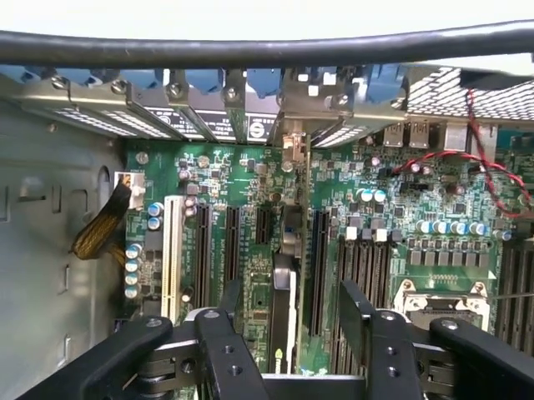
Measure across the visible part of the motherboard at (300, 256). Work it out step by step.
Physical size ≈ 27.5 cm
Opposite edges: (127, 260), (509, 252)
Size in the image = sqrt((509 - 127)^2 + (260 - 252)^2) = 382 px
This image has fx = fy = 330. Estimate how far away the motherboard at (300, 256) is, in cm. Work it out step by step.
Depth = focal length * physical size / size in the image = 330 * 27.5 / 382 = 23.8 cm
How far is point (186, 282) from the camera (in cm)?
23.0
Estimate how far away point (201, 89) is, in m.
0.111
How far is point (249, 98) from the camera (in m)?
0.119
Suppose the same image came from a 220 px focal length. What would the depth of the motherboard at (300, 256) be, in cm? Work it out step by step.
Depth = focal length * physical size / size in the image = 220 * 27.5 / 382 = 15.8 cm
